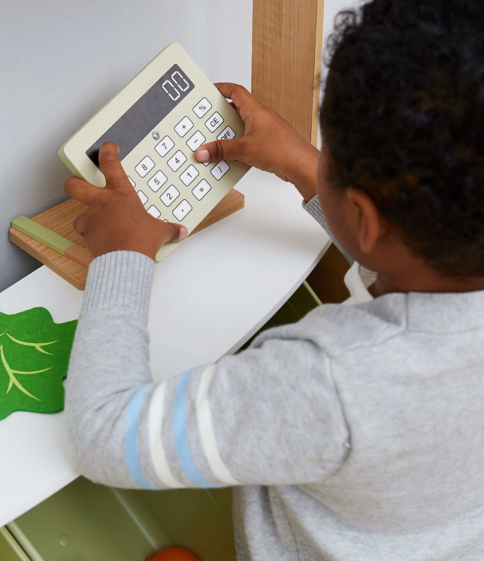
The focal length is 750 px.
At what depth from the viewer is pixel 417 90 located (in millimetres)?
421

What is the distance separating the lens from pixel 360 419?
1.58ft

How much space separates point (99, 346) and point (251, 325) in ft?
0.64

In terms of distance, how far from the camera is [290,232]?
87cm

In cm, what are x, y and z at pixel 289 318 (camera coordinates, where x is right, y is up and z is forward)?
(6, -5, 100)

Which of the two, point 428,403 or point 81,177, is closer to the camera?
point 428,403

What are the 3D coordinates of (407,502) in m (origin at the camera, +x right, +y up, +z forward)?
(0.12, -0.17, 0.57)

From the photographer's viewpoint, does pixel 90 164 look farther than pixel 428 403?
Yes

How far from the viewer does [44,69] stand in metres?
0.82

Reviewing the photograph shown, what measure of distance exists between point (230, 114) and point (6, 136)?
0.25 m

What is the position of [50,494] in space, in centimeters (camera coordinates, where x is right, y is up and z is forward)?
(-15, -17, 61)

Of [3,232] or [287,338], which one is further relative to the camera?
[3,232]

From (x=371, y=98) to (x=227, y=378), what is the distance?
21 centimetres

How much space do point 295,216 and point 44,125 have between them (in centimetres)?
30

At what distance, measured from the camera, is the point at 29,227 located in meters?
0.86

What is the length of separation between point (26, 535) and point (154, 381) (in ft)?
0.96

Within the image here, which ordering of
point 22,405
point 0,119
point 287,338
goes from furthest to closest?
1. point 0,119
2. point 22,405
3. point 287,338

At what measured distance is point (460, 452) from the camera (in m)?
0.55

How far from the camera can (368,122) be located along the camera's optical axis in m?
0.45

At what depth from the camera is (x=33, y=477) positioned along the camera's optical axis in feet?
2.01

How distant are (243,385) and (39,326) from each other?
0.31 m

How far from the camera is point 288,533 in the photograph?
67cm

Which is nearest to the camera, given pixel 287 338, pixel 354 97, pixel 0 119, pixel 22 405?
pixel 354 97
